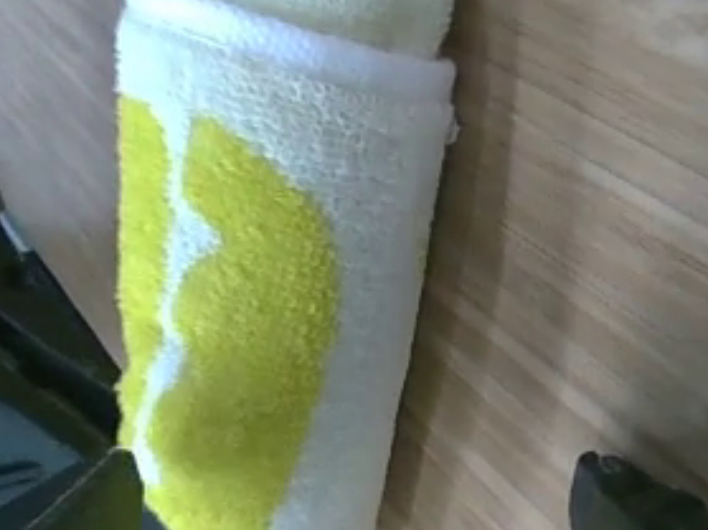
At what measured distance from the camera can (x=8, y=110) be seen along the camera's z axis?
1.343 feet

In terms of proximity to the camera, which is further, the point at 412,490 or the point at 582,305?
the point at 412,490

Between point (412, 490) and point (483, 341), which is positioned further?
point (412, 490)

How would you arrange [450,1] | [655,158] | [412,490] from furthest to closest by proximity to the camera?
[412,490]
[450,1]
[655,158]

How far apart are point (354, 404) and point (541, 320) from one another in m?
0.033

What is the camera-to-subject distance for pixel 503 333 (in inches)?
6.38

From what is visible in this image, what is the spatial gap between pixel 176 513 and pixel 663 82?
0.339 feet

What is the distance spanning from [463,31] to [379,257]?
0.121 feet

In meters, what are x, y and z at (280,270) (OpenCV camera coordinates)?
(-0.011, 0.001, 0.146)

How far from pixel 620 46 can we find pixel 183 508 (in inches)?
3.92

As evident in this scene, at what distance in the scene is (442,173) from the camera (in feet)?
0.547

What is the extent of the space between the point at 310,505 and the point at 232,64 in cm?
7.4

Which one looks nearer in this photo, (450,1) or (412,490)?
(450,1)

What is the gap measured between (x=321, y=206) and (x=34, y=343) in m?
0.094

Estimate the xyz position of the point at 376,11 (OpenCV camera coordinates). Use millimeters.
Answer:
(3, -33, 134)

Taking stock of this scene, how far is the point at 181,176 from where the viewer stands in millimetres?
144

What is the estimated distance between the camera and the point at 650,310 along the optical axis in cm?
13.3

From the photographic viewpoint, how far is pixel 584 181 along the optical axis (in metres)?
0.139

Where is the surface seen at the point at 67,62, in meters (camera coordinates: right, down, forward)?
(-0.092, -0.065, 0.327)

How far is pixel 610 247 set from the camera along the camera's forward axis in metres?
0.138

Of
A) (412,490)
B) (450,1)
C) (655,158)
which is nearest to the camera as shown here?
(655,158)

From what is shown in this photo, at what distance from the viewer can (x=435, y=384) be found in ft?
0.600

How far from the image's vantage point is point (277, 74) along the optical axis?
13.4 cm
